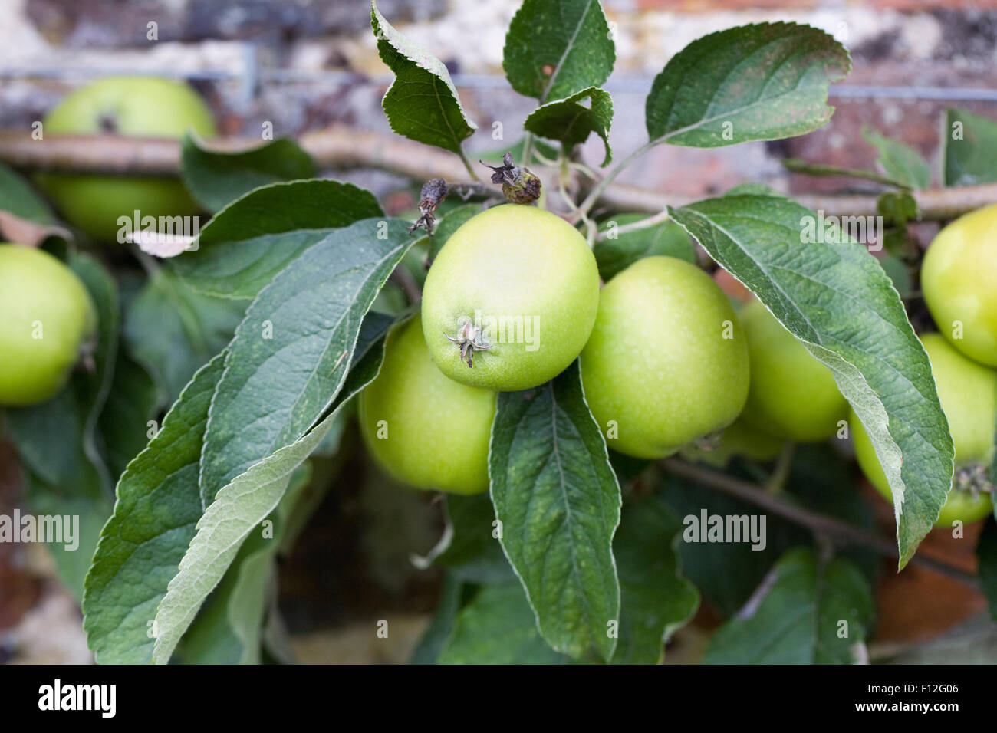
**In this image, which is closer: the brown branch located at (807, 517) or the green leaf located at (843, 337)?**
the green leaf

**Range to the ripe green apple located at (663, 358)?**
about 13.8 in

**what depth is the spot at pixel (722, 66) at**
about 14.7 in

**depth of the blurred apple in background located at (128, 121)**
about 21.1 in

**Taking depth into account, what's the distance between the brown branch located at (807, 517) and the ripe green apple located at (663, 358)?**
about 6.6 in

**12 in — is the spot at pixel (915, 111) closer than that to the camera? Return a boolean.**
false

**What distance is there between the blurred apple in background located at (128, 121) and the green leaf located at (843, 337)?**
about 13.3 in

